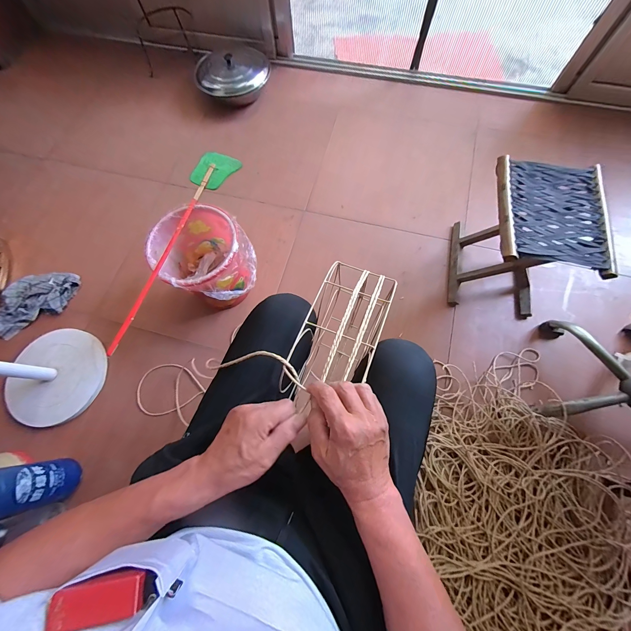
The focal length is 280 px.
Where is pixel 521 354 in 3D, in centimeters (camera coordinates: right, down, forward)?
(63.5, 12.1, 85.6)

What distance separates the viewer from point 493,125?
1.128m

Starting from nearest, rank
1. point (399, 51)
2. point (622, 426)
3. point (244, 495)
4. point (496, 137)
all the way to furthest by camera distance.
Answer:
point (244, 495), point (622, 426), point (496, 137), point (399, 51)

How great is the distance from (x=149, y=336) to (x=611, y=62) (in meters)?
1.911

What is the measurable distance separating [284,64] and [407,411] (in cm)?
171.1

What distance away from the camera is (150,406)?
2.756 feet

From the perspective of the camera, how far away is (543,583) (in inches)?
25.87

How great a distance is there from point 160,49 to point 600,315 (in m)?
2.090

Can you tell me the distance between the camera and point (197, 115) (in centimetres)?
123.5

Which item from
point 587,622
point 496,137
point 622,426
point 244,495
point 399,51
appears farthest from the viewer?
point 399,51

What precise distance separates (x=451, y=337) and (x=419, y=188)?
605 mm

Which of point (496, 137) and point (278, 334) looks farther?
point (496, 137)

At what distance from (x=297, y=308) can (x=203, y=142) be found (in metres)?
1.106

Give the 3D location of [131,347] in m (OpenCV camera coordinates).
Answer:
(-0.593, 0.102, 0.899)

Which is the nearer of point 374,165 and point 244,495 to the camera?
point 244,495

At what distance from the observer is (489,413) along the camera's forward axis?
78.9 cm

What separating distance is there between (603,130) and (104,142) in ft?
6.916

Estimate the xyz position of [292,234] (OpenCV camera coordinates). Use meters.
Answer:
(-0.087, -0.301, 1.040)

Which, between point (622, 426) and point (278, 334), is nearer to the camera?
point (278, 334)

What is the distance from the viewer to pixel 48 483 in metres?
0.685

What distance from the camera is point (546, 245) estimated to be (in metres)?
0.649

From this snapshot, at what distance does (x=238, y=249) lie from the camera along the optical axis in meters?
0.747

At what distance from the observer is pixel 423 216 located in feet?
3.429
